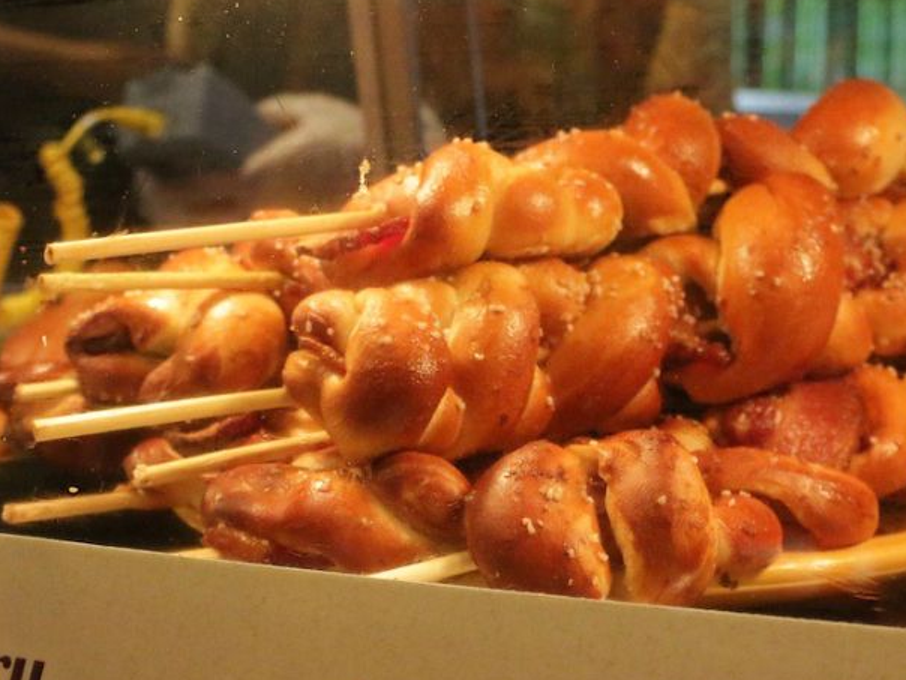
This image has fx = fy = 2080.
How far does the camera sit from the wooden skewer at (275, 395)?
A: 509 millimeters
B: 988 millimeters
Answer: A
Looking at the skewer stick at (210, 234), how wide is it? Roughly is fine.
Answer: 4 millimeters
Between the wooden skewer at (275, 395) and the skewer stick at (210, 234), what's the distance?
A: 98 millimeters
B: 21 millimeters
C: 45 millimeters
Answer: C
